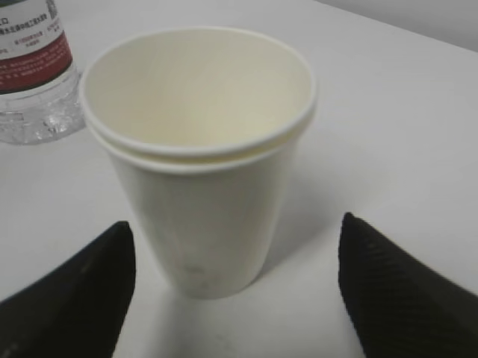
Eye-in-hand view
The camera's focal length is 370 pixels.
Does the bottle near x=40, y=111 fall inside the left half of the frame?
A) yes
B) no
Answer: A) yes
If the bottle near x=40, y=111 rolls and bumps the cup near x=181, y=107, does the cup near x=181, y=107 get pushed left or right as the camera sees it?
A) left
B) right
Answer: B) right
